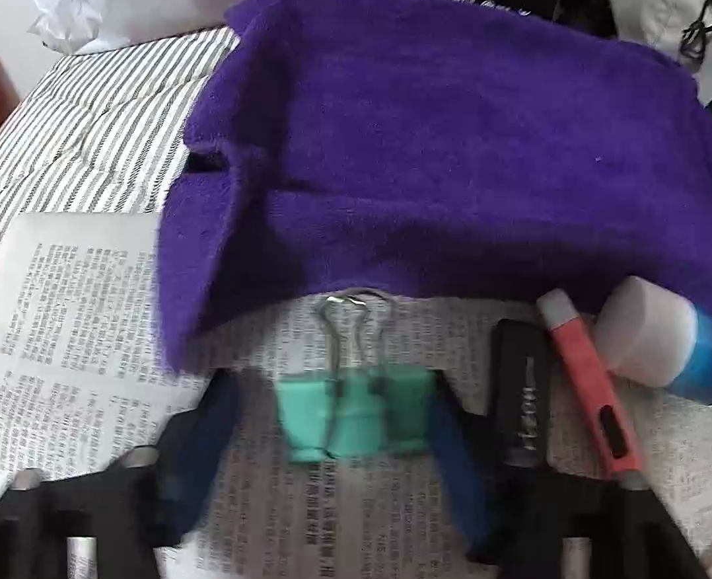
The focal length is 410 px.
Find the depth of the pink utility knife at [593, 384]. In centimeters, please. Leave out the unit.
12
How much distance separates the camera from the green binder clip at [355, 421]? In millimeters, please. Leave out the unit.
109
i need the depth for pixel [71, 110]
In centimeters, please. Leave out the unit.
20
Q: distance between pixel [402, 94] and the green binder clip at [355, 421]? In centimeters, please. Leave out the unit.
17
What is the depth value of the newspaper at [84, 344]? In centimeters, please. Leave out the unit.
12
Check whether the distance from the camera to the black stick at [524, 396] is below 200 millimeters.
yes
